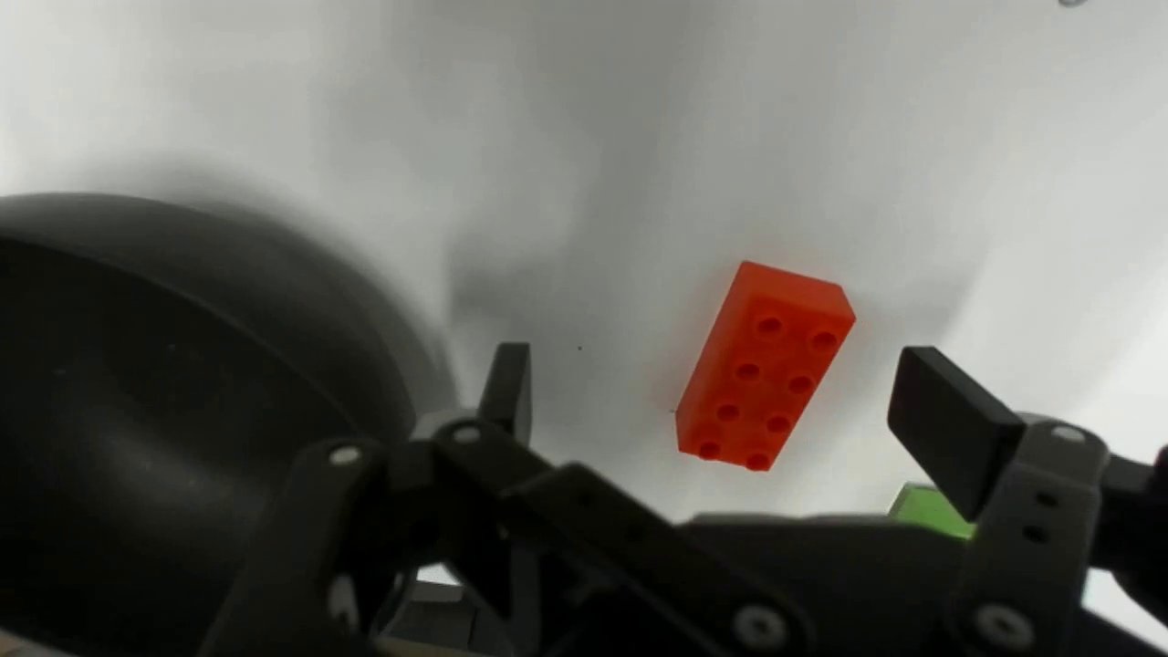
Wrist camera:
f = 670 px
[INFO] the red-orange brick long side: 6.4 cm
[INFO] the red-orange brick grip opening: 3.6 cm
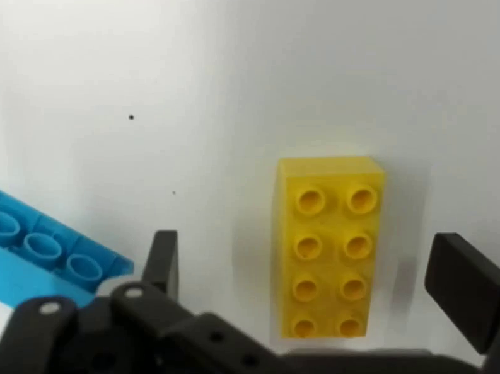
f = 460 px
[INFO] the yellow brick at (x=330, y=252) long side: 6.6 cm
[INFO] the yellow brick at (x=330, y=252) grip opening: 3.3 cm
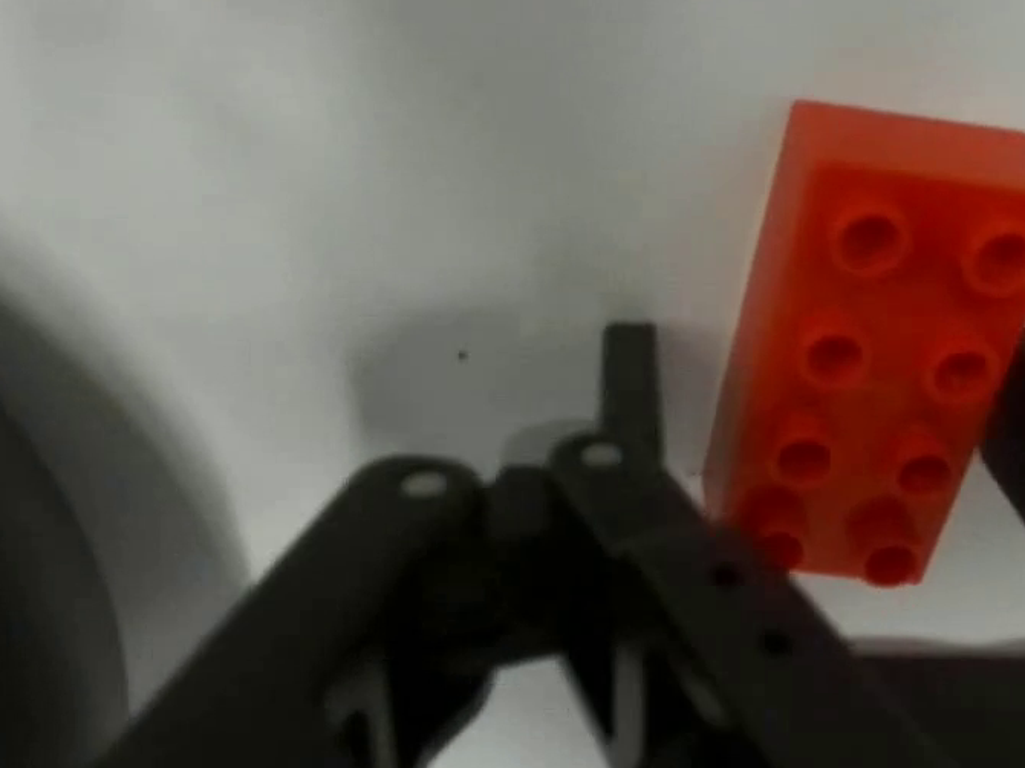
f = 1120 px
[INFO] the red brick long side: 6.5 cm
[INFO] the red brick grip opening: 3.4 cm
